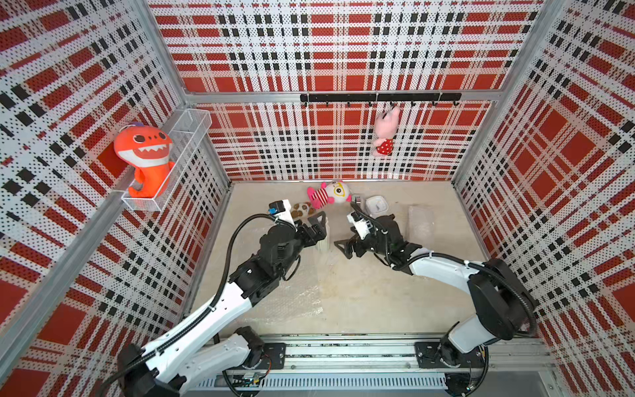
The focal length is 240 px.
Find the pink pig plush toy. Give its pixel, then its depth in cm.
(386, 124), 92.6 cm
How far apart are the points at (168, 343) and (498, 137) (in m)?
1.209
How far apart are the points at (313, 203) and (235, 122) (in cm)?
47.5
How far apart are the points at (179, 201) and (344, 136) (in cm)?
71.6
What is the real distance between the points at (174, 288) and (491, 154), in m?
1.343
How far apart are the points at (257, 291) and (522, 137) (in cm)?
98.0
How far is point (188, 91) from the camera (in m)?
0.901
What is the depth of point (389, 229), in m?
0.661
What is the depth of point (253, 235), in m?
1.030
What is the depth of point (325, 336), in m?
0.815
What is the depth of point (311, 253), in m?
0.982
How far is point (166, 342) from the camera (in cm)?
41.3
